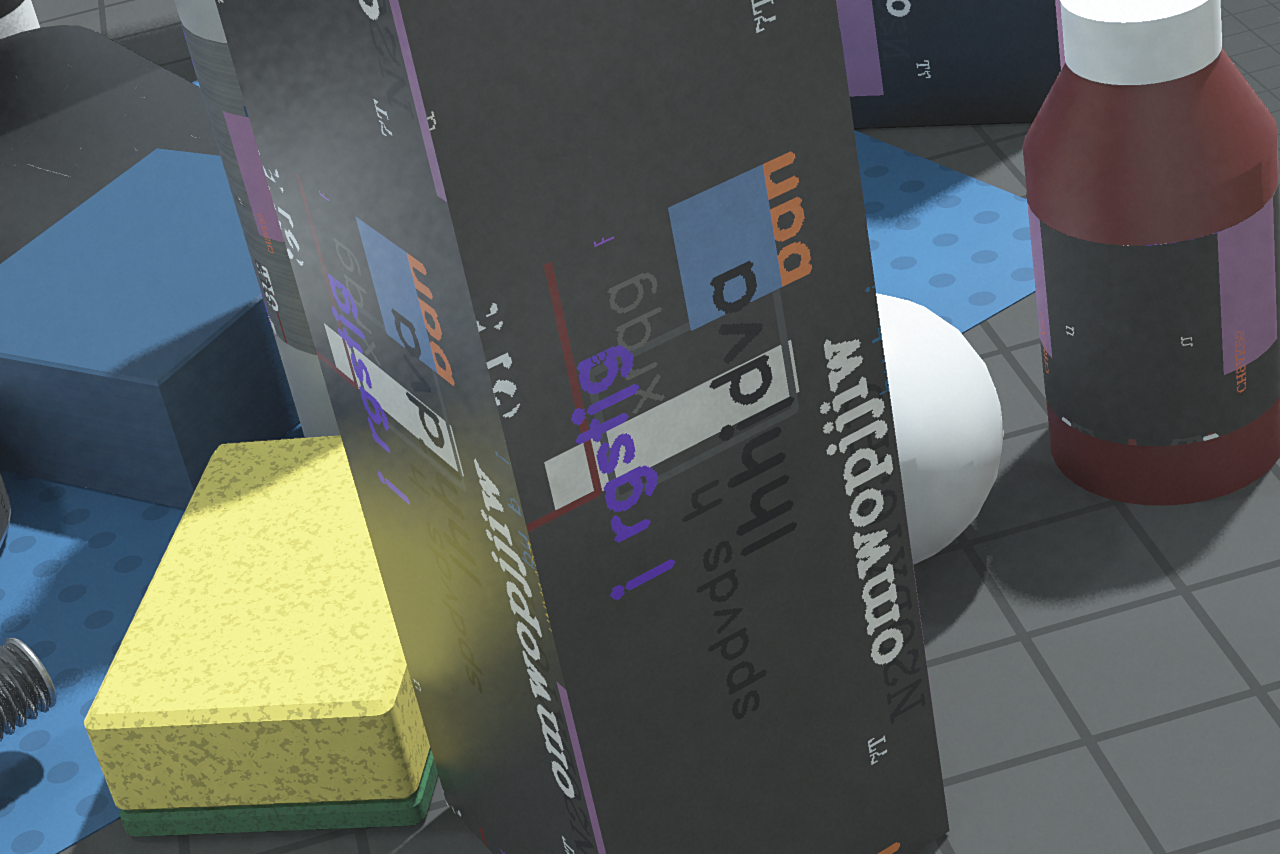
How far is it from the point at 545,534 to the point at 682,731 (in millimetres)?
49

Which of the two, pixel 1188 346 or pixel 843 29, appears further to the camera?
pixel 843 29

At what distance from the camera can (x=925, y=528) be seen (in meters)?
0.463

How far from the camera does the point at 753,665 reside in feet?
1.243

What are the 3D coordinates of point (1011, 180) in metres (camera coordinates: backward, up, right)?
(-0.619, 0.064, 0.097)

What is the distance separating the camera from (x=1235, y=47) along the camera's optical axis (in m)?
2.232

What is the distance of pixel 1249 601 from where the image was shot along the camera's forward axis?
46.1 centimetres

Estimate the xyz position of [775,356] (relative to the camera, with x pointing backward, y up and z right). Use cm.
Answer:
(-35.6, 1.1, 2.0)

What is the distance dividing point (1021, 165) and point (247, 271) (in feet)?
0.671

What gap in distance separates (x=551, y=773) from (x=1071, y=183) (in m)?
0.161

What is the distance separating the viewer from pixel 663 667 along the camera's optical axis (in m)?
0.368

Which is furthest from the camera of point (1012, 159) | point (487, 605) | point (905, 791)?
point (1012, 159)

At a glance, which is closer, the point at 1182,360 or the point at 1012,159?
the point at 1182,360

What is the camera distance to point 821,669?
1.272 ft

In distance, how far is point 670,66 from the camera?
0.325m

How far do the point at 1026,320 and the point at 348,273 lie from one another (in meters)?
0.240

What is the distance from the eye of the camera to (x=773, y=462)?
0.364m
